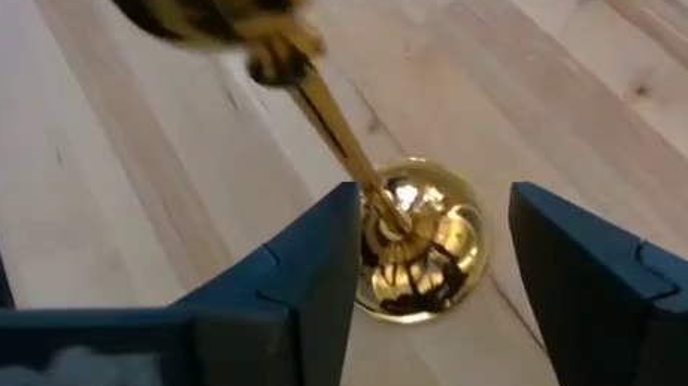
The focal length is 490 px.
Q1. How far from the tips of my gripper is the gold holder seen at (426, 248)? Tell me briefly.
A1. Roughly 9.6 cm.

